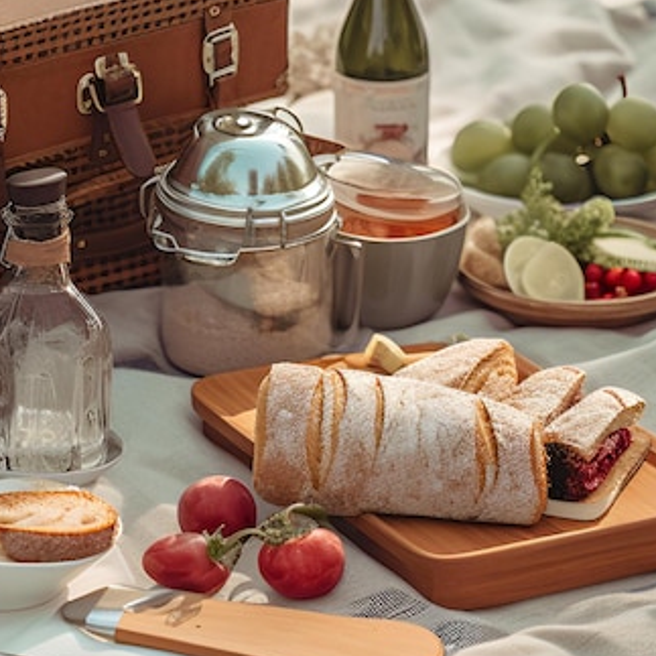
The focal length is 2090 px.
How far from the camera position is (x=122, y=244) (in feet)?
12.0

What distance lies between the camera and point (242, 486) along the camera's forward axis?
2.93 metres

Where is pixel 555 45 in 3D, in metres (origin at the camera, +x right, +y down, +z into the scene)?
(0.53, -0.65, 4.83)

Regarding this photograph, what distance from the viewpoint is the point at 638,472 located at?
3051 millimetres

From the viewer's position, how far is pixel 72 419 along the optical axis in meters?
3.15

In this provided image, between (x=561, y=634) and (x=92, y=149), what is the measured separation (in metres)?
1.26

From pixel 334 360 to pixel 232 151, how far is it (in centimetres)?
38

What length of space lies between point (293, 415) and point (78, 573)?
1.20ft

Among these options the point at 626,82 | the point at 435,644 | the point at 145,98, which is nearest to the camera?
the point at 435,644

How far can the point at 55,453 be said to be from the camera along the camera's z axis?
3131 mm

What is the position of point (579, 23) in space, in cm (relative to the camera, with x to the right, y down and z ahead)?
(59, -71, 487)

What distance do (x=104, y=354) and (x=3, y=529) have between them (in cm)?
45

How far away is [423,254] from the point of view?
355 centimetres

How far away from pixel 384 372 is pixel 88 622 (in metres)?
0.77

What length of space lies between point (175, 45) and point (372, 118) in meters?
0.44

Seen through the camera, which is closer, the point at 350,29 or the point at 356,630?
the point at 356,630

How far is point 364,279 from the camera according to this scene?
358 cm

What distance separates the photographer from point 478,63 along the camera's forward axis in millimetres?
4834

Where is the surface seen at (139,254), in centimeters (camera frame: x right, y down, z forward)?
(-34, -13, 374)

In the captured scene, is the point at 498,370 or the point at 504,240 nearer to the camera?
the point at 498,370

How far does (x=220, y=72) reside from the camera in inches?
143

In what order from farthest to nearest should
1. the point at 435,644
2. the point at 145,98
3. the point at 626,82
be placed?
the point at 626,82 > the point at 145,98 > the point at 435,644

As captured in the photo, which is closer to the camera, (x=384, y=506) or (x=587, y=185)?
(x=384, y=506)
